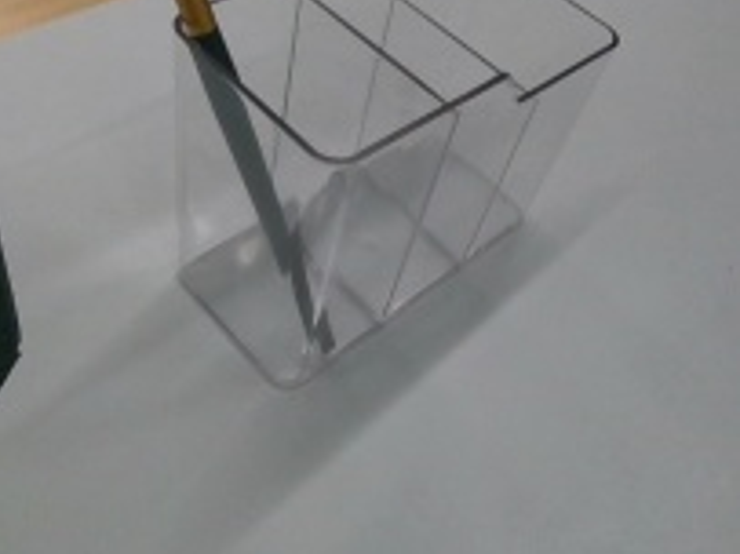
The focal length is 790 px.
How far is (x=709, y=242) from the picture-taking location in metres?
0.32

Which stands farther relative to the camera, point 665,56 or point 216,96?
point 665,56

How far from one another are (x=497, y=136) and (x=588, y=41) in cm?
5.7

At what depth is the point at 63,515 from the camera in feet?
0.69

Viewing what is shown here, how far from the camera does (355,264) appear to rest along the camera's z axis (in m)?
0.21

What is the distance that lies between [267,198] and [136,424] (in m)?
0.09

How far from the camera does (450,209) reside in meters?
0.23

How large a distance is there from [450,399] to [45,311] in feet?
0.43

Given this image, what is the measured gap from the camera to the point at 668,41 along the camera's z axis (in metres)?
0.41

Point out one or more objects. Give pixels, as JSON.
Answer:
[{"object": "clear organiser", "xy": [388, 173]}]

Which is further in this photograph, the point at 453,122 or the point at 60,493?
the point at 60,493

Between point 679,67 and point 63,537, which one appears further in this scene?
point 679,67

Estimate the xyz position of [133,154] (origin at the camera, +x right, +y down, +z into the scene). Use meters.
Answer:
(-0.089, -0.046, 0.294)

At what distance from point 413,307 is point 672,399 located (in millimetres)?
94

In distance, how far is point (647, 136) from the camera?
35.6 cm

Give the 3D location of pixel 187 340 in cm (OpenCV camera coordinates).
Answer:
(-5.8, 2.0, 25.1)

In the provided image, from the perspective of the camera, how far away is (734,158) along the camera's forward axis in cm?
35.9

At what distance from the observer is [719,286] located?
308 mm
